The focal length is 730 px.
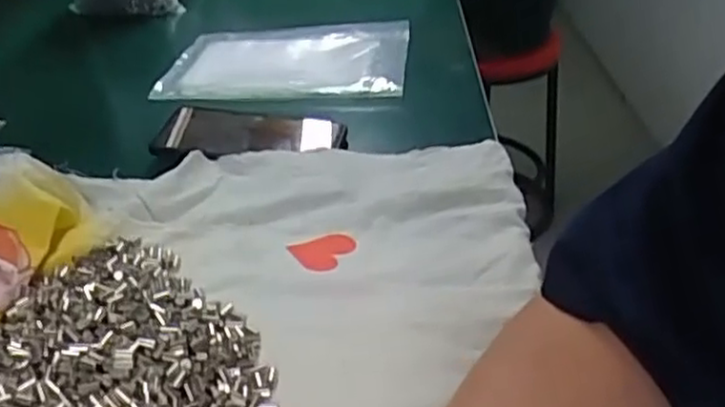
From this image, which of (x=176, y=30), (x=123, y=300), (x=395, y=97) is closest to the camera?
(x=123, y=300)

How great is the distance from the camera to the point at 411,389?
0.401 meters

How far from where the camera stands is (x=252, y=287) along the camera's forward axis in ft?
1.564

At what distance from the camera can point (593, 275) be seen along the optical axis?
1.023ft

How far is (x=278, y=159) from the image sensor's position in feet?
1.970

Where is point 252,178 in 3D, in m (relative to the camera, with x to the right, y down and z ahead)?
(-0.089, -0.020, 0.583)

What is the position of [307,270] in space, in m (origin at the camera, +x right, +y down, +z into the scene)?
(-0.038, 0.045, 0.494)

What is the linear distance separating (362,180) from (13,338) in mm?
278

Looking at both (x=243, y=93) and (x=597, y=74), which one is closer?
(x=243, y=93)

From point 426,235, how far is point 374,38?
0.359 metres

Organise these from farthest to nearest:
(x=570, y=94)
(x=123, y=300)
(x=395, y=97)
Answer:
(x=570, y=94) → (x=395, y=97) → (x=123, y=300)

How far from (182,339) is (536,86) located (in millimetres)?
1297

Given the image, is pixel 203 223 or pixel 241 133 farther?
pixel 241 133

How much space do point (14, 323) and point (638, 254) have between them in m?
0.342

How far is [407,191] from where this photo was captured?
555 millimetres

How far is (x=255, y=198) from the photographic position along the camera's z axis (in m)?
0.557

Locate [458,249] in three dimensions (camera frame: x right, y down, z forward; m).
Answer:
(0.064, 0.030, 0.502)

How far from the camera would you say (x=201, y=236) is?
52.2 cm

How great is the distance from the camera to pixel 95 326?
0.409 meters

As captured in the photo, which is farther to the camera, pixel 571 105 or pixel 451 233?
pixel 571 105

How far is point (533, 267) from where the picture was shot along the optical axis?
48.4 centimetres

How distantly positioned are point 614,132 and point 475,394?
5.174 ft

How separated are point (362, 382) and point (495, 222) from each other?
173mm
